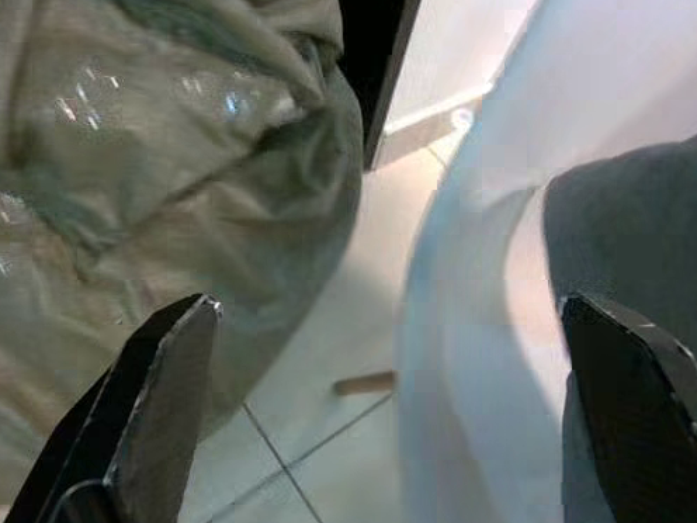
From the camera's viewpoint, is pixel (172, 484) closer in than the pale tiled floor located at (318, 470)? Yes.
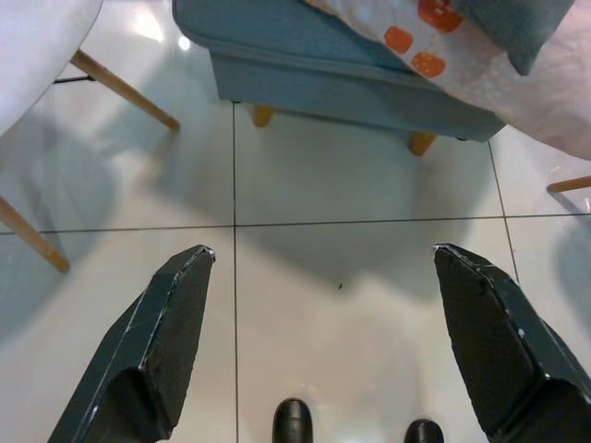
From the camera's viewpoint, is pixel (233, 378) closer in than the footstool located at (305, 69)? No.
